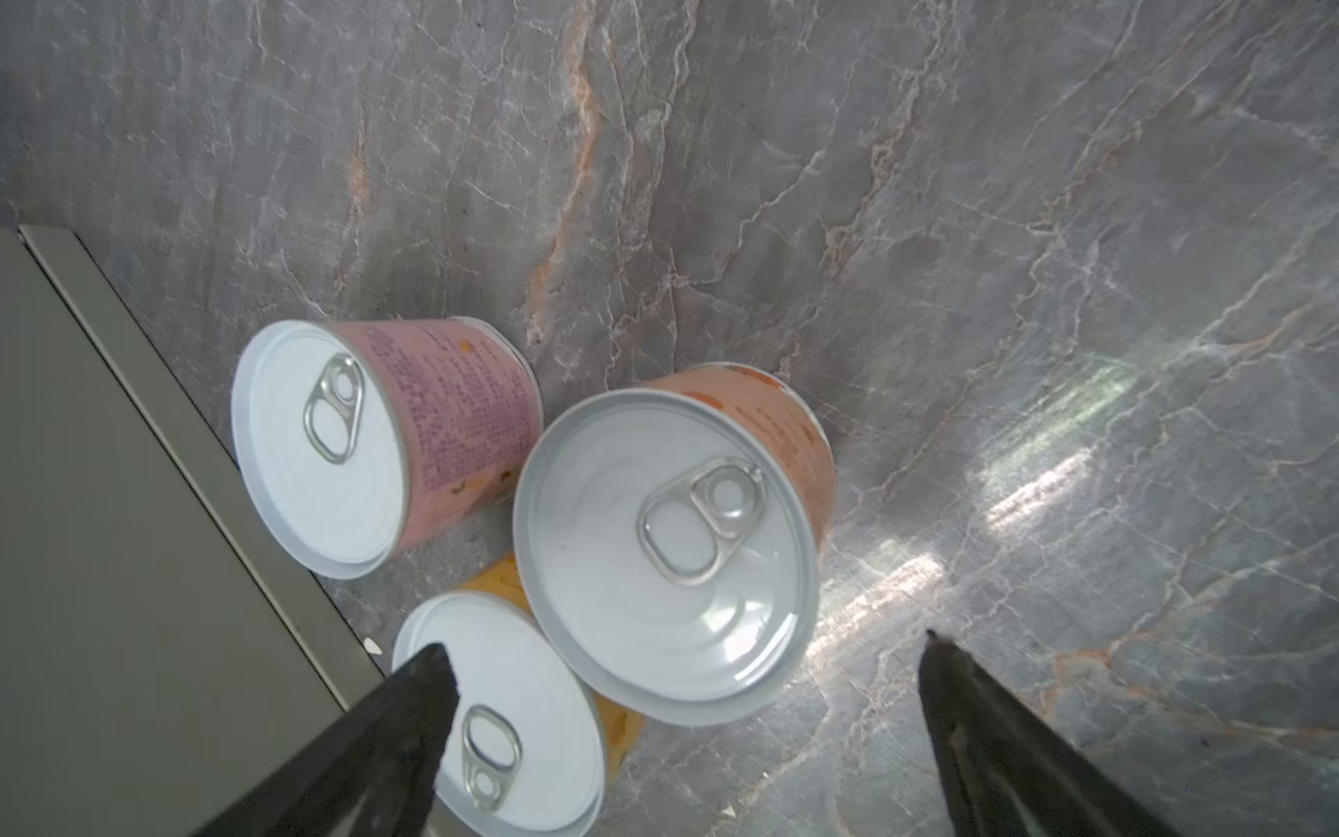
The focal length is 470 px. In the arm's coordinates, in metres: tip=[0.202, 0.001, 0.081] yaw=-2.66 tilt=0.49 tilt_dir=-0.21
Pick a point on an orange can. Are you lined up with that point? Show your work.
Orange can: at (508, 724)
Spot straight below the gripper: (716, 611)
Error right in the image ≈ -0.064 m
Error up in the image ≈ -0.047 m
Image right, in the arm's axes = (cos(yaw), sin(yaw)) = (cos(-2.66), sin(-2.66)) = (-0.886, -0.463)
Image up, in the arm's axes = (-sin(yaw), cos(yaw)) = (0.463, -0.886)
Move = error right * image right + error up * image up = -0.064 * (-0.886, -0.463) + (-0.047) * (0.463, -0.886) = (0.035, 0.071) m
Goal = tip + move = (0.202, 0.001) + (0.035, 0.071) = (0.237, 0.072) m
Distance to move = sqrt(0.035^2 + 0.071^2) = 0.079 m
Lined up (within 0.02 m)? 0.079 >= 0.02, so no
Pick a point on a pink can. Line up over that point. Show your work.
Pink can: at (377, 441)
Spot straight below the gripper: (716, 611)
Error right in the image ≈ -0.105 m
Error up in the image ≈ 0.031 m
Image right, in the arm's axes = (cos(yaw), sin(yaw)) = (cos(-2.66), sin(-2.66)) = (-0.886, -0.463)
Image up, in the arm's axes = (-sin(yaw), cos(yaw)) = (0.463, -0.886)
Move = error right * image right + error up * image up = -0.105 * (-0.886, -0.463) + 0.031 * (0.463, -0.886) = (0.107, 0.021) m
Goal = tip + move = (0.202, 0.001) + (0.107, 0.021) = (0.309, 0.022) m
Distance to move = sqrt(0.107^2 + 0.021^2) = 0.109 m
Already lined up (within 0.02 m)? 0.109 >= 0.02, so no
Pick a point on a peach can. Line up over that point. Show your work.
Peach can: at (667, 543)
Spot straight below the gripper: (716, 611)
Error right in the image ≈ -0.013 m
Error up in the image ≈ 0.015 m
Image right, in the arm's axes = (cos(yaw), sin(yaw)) = (cos(-2.66), sin(-2.66)) = (-0.886, -0.463)
Image up, in the arm's axes = (-sin(yaw), cos(yaw)) = (0.463, -0.886)
Move = error right * image right + error up * image up = -0.013 * (-0.886, -0.463) + 0.015 * (0.463, -0.886) = (0.018, -0.007) m
Goal = tip + move = (0.202, 0.001) + (0.018, -0.007) = (0.220, -0.006) m
Distance to move = sqrt(0.018^2 + (-0.007)^2) = 0.019 m
Already lined up (within 0.02 m)? 0.019 < 0.02, so yes
